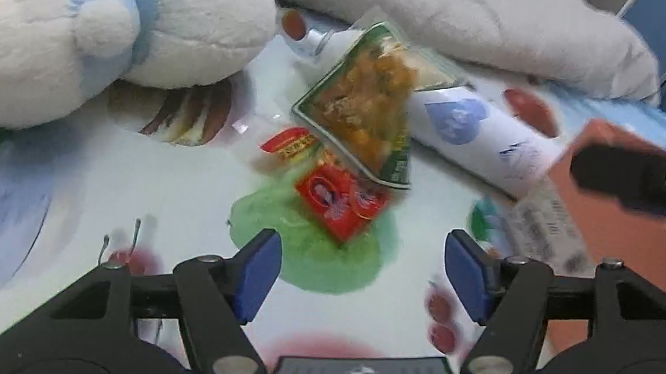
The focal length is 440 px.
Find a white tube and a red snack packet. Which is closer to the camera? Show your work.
White tube: pixel (480, 127), depth ≈ 33.2 cm
Red snack packet: pixel (344, 200), depth ≈ 25.1 cm
Depths: 25.1 < 33.2
Closer: red snack packet
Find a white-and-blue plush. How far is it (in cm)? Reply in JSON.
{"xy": [104, 29], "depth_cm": 17.3}
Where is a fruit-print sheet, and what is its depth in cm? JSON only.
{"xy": [74, 202], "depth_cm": 18.7}
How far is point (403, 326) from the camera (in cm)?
22.8
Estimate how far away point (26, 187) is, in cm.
17.5
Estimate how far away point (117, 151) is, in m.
0.222
